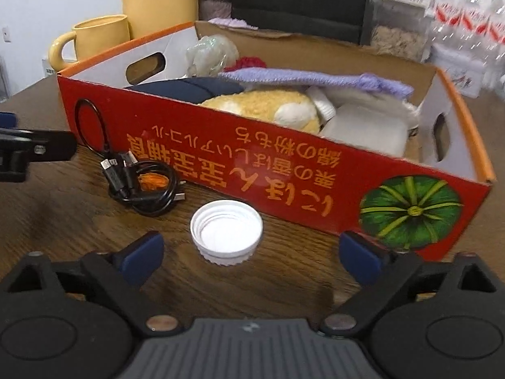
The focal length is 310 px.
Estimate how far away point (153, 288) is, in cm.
15.2
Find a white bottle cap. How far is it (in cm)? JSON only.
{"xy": [225, 228], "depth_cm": 17.3}
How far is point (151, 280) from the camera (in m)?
0.157
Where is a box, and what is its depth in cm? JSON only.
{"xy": [420, 200], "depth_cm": 14.4}
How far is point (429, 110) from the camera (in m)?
0.283
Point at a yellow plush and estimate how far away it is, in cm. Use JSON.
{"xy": [288, 108], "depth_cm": 20.2}
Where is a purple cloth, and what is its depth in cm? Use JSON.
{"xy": [370, 83], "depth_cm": 19.2}
